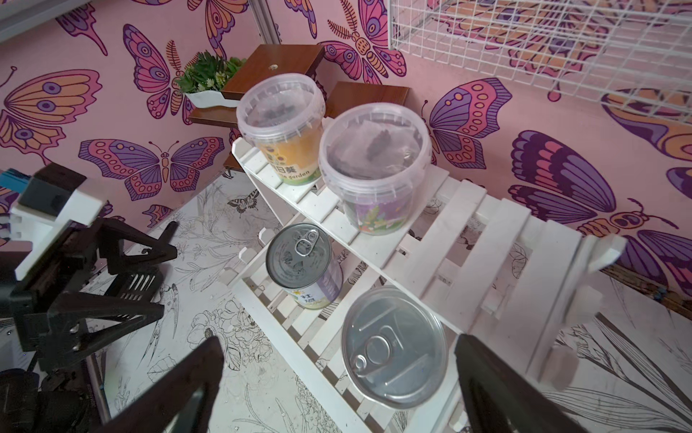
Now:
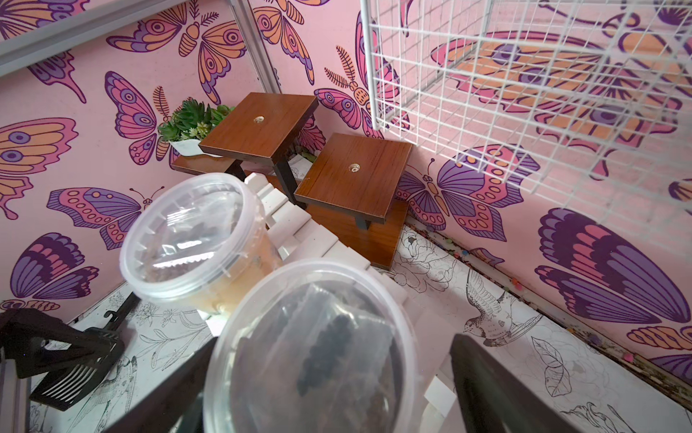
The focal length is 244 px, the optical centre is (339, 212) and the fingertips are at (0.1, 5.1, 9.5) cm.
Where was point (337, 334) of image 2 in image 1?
[383, 137]
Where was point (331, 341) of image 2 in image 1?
[380, 140]
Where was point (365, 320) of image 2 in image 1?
[397, 130]
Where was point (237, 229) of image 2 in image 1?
[313, 102]
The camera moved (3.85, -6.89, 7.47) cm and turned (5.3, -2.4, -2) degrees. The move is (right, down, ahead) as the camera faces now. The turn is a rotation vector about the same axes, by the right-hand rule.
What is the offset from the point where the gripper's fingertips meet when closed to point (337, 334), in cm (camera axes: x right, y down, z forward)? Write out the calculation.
In image 1: (383, 137)
Lens distortion: small, but non-square pixels can throw off triangulation
Depth by eye ≈ 8.3 cm
Right of the camera ≈ -0.1 cm
Down from the camera ≈ 3.9 cm
From the fingertips = (right, down, depth) − fingertips = (-0.1, 3.9, 8.3) − (0.1, 5.1, 9.5) = (-0.2, -1.2, -1.2) cm
Is that point where the fingertips would close? maybe
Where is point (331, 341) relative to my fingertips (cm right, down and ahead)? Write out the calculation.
In image 1: (380, 140)
Lens distortion: small, but non-square pixels can throw off triangulation
Depth by eye ≈ 8.2 cm
Right of the camera ≈ -0.3 cm
Down from the camera ≈ 4.1 cm
From the fingertips = (right, down, depth) − fingertips = (-0.3, 4.1, 8.2) − (0.1, 5.1, 9.5) = (-0.4, -1.0, -1.3) cm
Is that point where the fingertips would close? maybe
